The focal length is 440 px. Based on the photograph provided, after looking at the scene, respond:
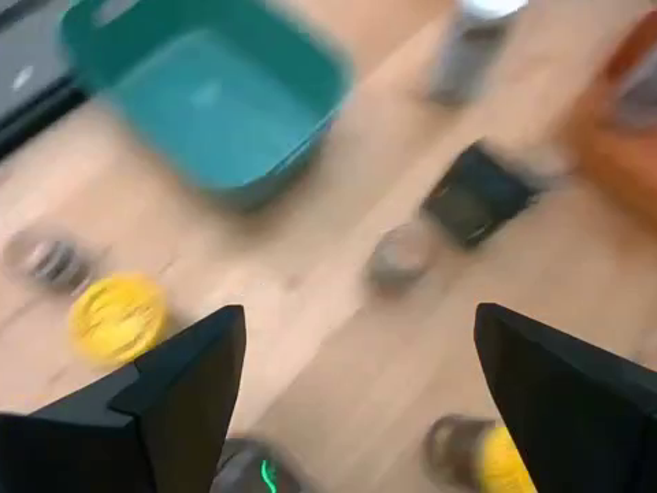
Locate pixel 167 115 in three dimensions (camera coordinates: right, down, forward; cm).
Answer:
(-14.2, -11.6, 38.7)

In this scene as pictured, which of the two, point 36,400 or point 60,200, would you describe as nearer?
point 36,400

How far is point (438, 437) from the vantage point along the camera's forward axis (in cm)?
31.4

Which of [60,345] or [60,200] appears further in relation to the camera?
[60,200]

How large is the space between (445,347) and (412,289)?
0.051 metres

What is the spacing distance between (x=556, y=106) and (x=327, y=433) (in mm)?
369

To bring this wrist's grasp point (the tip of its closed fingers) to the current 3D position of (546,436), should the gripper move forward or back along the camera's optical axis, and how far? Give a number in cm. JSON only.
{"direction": "back", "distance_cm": 3.1}

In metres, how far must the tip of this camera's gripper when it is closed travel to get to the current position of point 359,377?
0.239

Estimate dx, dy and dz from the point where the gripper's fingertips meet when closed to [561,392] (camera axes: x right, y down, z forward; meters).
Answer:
(0.033, 0.004, -0.035)

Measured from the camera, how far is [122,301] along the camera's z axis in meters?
0.230

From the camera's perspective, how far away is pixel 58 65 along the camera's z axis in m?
0.378

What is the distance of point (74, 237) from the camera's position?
13.56 inches

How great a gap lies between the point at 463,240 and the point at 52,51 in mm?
404

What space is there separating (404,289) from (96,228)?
0.830 feet

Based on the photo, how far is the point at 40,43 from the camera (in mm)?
398

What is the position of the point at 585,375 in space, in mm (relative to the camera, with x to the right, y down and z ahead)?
(39, 20, 69)

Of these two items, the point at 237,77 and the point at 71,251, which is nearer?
the point at 71,251

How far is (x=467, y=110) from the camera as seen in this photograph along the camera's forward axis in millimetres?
424

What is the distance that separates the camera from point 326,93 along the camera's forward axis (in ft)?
1.196

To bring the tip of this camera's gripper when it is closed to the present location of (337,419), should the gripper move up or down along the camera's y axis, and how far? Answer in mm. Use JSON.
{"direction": "down", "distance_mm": 107}

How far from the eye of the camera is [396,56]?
1.430 ft

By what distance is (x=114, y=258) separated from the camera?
34.3 centimetres

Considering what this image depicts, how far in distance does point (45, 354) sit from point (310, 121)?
0.282 metres

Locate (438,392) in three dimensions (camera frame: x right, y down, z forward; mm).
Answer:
(83, 111, 338)

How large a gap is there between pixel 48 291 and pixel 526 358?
35.1 centimetres

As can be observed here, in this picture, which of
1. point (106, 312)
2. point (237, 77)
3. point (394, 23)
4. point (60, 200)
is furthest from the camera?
point (394, 23)

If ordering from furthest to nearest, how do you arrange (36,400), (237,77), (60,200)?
1. (237,77)
2. (60,200)
3. (36,400)
